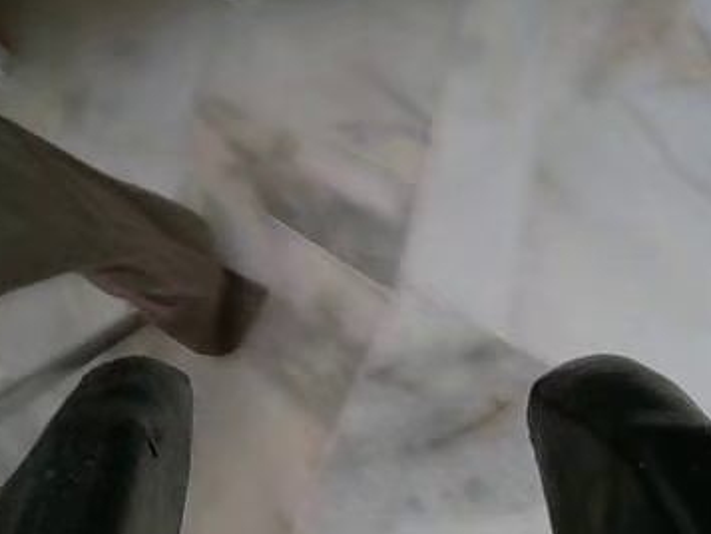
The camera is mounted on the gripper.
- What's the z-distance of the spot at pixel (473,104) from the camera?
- That's 85 cm.
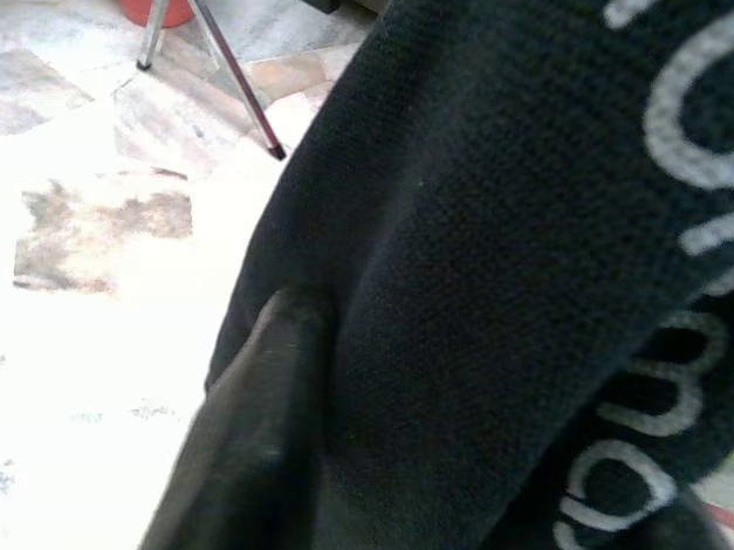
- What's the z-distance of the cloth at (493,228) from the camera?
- That's 5 cm.
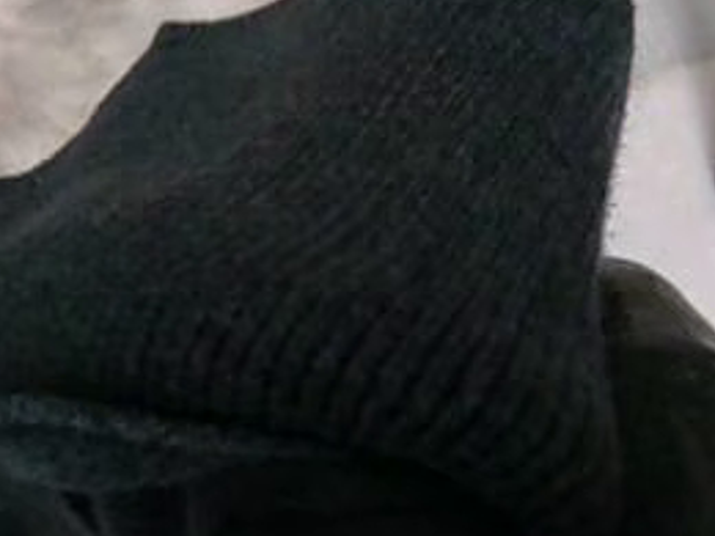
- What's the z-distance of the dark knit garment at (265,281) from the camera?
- That's 6 cm.
